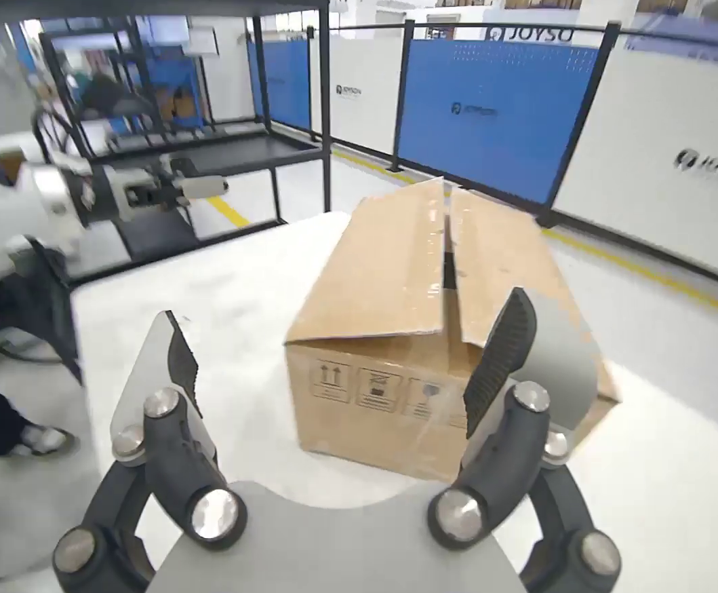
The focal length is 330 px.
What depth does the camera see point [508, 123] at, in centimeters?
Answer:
It's about 228.2cm away.
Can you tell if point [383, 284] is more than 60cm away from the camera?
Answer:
no
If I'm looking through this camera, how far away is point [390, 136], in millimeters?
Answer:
It's 3116mm away.
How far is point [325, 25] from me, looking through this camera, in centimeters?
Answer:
Approximately 74.1cm.
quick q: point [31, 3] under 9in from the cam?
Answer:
no
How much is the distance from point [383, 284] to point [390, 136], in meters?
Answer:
Just about 3.226m.
